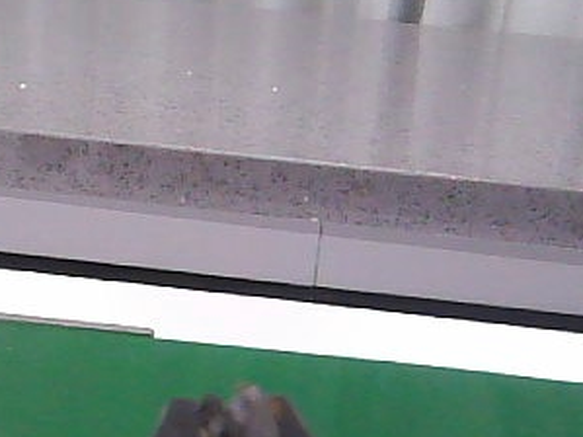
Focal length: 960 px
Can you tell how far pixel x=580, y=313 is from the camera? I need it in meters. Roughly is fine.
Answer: Roughly 0.64 m from the viewpoint.
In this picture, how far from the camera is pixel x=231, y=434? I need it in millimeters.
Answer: Close to 99 mm.
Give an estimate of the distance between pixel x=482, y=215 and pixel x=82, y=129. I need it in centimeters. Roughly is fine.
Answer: Just about 26 cm.
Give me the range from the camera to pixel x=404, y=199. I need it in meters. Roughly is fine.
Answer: Somewhere near 0.61 m.
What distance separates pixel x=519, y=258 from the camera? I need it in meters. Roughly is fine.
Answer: The camera is 0.63 m from pixel x=519, y=258.
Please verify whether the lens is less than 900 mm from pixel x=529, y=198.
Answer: yes
